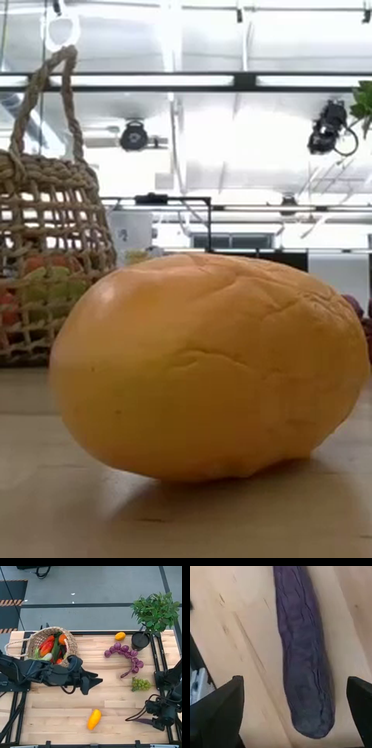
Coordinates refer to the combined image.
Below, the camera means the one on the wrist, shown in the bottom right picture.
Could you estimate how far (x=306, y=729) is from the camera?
175 millimetres

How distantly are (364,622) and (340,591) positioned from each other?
0.03 meters

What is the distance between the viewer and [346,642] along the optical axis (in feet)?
0.54

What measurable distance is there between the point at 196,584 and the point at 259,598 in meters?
0.07

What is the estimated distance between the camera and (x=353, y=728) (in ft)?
0.61

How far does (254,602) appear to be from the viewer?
180 mm

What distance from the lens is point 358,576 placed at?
14.6 cm

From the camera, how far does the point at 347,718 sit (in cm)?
18.6

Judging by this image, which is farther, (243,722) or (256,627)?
(243,722)

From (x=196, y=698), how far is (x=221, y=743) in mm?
152

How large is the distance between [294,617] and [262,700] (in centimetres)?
9.7

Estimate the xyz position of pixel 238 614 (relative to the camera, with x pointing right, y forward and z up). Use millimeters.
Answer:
(-37, 189, 37)

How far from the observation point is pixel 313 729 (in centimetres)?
17.3

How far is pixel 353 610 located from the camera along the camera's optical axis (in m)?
0.15

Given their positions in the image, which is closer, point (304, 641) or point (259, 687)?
point (304, 641)

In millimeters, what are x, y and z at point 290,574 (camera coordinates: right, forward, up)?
(7, 143, 56)

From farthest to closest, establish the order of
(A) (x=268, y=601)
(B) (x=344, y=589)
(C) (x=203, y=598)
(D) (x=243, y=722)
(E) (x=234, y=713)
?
(D) (x=243, y=722), (C) (x=203, y=598), (A) (x=268, y=601), (B) (x=344, y=589), (E) (x=234, y=713)
